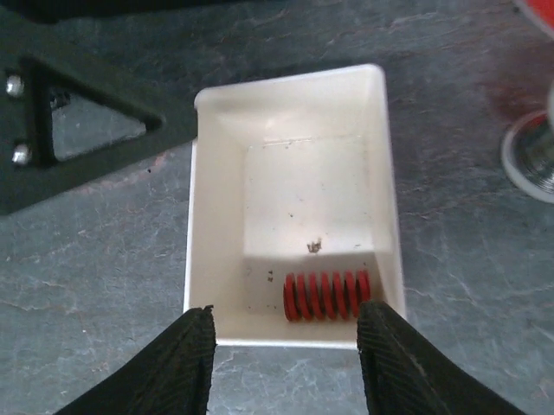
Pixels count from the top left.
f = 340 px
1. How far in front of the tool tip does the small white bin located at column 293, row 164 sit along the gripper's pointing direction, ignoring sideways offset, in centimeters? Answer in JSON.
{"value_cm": 16.5}
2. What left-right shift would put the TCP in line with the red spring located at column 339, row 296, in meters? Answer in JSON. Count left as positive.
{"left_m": -0.036}
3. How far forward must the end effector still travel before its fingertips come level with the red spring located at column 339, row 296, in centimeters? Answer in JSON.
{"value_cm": 8.2}
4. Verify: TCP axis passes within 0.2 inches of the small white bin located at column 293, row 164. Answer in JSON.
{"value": false}
